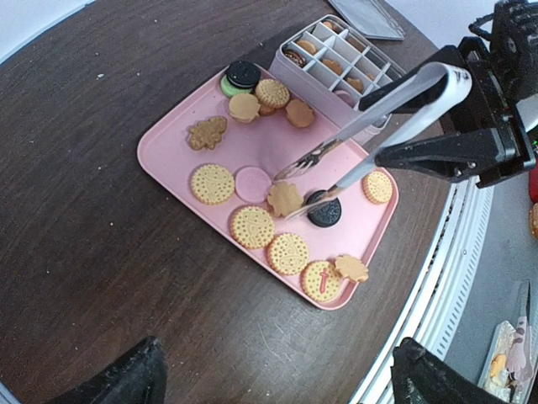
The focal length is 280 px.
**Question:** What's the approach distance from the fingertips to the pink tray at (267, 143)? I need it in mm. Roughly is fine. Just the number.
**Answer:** 291

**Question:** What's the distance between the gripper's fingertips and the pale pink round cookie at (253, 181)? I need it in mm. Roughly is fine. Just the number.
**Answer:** 251

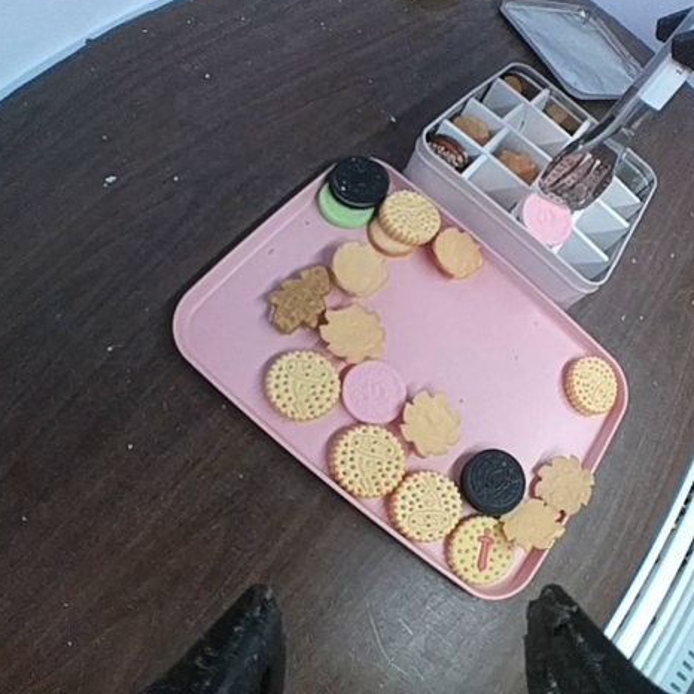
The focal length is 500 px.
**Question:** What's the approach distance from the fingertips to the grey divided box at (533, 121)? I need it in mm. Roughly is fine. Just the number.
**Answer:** 408

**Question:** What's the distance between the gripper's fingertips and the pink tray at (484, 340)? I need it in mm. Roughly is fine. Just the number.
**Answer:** 294

